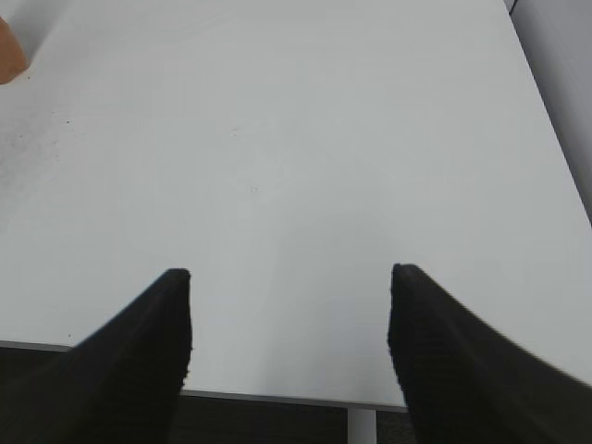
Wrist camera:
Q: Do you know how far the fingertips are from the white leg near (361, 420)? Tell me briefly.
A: Straight-line range from the fingertips to the white leg near (361, 420): 26.1 centimetres.
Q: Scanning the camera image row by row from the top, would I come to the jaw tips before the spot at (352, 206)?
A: No.
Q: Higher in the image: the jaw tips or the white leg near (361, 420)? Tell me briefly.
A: The jaw tips are higher in the image.
